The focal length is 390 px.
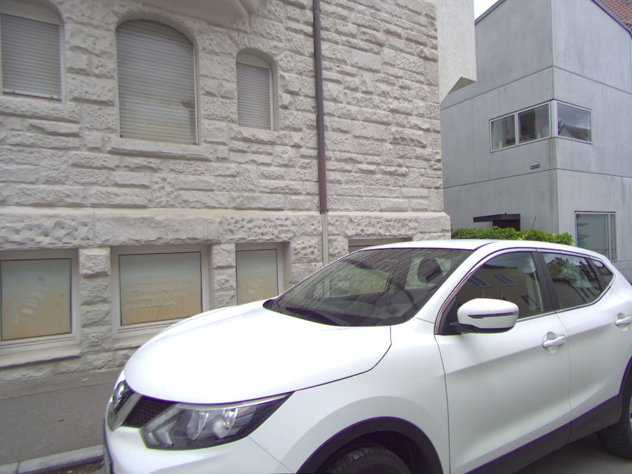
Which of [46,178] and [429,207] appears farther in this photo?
[429,207]

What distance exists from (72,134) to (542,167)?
12.6 meters

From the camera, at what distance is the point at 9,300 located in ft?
14.0

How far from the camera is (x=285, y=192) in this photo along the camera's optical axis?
228 inches

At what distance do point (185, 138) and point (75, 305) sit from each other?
95.1 inches

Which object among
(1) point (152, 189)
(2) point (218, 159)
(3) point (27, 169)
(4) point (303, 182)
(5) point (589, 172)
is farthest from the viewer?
(5) point (589, 172)

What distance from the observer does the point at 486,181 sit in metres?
13.8

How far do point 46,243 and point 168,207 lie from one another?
1.34 metres

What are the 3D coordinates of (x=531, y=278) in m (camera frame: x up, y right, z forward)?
(-0.27, 1.44, 2.59)

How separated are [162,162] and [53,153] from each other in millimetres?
1129

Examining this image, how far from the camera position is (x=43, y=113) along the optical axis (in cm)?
425

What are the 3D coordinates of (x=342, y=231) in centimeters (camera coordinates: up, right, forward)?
(9, 42, 618)

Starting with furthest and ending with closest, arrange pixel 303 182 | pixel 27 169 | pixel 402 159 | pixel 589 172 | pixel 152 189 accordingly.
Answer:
pixel 589 172
pixel 402 159
pixel 303 182
pixel 152 189
pixel 27 169

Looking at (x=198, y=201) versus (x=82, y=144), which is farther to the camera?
(x=198, y=201)

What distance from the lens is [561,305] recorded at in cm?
314

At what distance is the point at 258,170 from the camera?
18.2 feet

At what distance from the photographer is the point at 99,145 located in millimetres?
4566

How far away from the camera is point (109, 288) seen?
474cm

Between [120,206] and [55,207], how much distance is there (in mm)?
647

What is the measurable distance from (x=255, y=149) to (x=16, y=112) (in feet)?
8.93

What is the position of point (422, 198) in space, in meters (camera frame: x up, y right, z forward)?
(0.70, 1.98, 7.23)

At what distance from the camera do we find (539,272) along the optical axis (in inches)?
103

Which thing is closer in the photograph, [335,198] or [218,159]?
[218,159]
